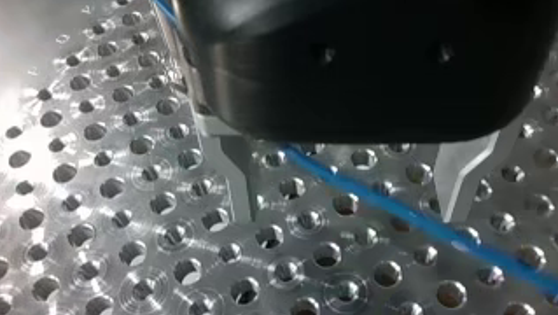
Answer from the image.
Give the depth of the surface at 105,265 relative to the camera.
18 cm
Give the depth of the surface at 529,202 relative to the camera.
17 cm
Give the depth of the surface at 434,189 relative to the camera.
18 cm
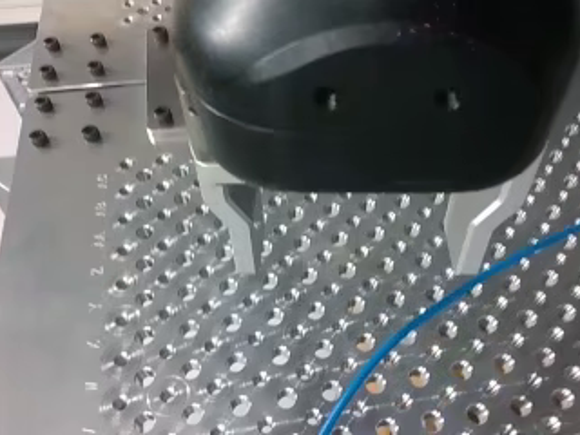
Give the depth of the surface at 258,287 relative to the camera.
27 cm
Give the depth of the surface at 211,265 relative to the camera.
28 cm
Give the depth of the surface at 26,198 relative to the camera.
31 cm
